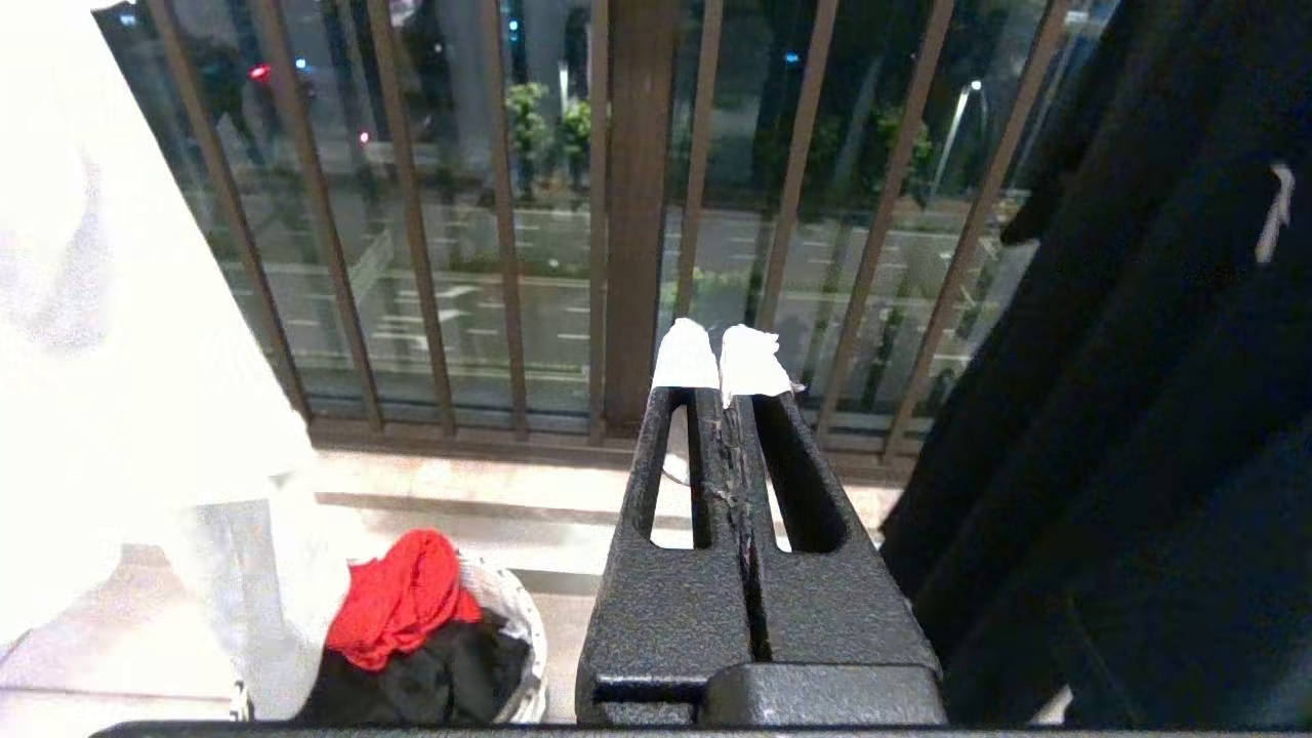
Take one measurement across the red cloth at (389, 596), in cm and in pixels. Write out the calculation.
Real span ~ 12.5 cm
Edges: (372, 561), (415, 649)
Span in pixels = sqrt((415 - 372)**2 + (649 - 561)**2) = 98 px
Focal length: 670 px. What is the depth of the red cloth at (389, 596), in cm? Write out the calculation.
Depth = focal length * real span / span in pixels = 670 * 12.5 / 98 = 85.5 cm
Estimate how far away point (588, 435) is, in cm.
112.5
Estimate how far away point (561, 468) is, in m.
1.138
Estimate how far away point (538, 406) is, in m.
1.134
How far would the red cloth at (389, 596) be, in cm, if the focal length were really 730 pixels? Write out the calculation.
Depth = focal length * real span / span in pixels = 730 * 12.5 / 98 = 93.1 cm
